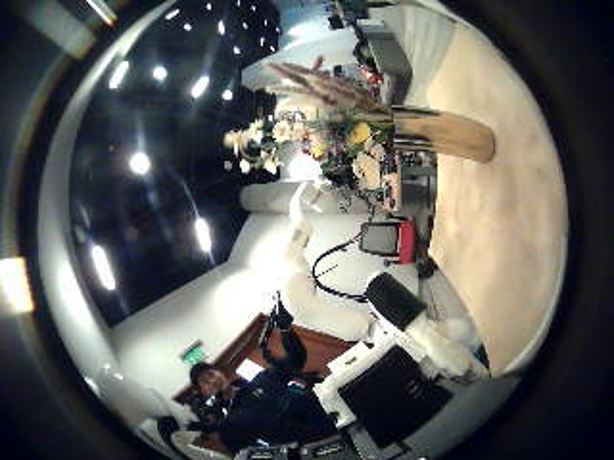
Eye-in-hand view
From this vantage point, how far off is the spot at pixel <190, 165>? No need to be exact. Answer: 7 ft
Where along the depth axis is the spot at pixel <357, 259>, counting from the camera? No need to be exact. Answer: 7 ft
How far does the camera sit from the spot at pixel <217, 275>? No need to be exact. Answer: 7 ft
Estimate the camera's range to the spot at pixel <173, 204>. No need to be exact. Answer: 6 ft
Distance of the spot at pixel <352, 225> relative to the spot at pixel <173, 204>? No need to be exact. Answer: 10 ft
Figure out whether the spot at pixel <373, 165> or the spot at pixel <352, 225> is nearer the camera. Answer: the spot at pixel <373, 165>
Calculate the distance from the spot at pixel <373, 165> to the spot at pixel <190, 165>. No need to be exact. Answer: 10 ft
